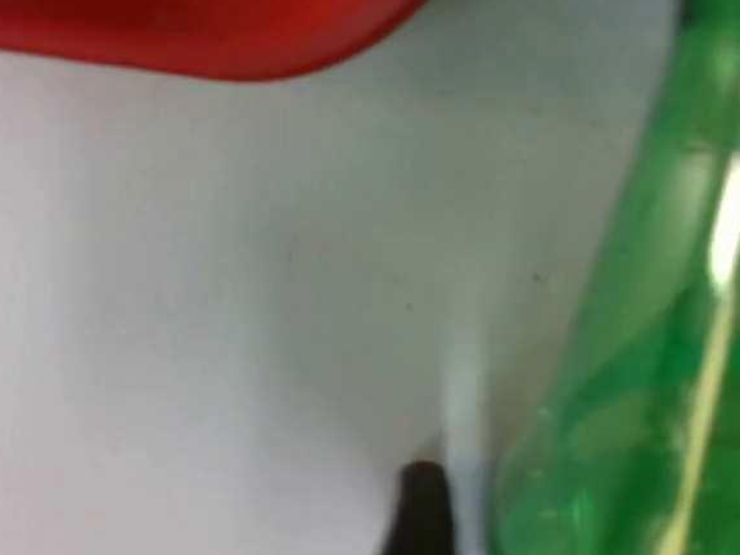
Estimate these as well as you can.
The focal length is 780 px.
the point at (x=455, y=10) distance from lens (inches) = 4.0
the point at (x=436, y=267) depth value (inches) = 4.4
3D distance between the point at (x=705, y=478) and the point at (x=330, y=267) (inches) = 2.3
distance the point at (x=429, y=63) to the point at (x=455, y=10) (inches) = 0.3
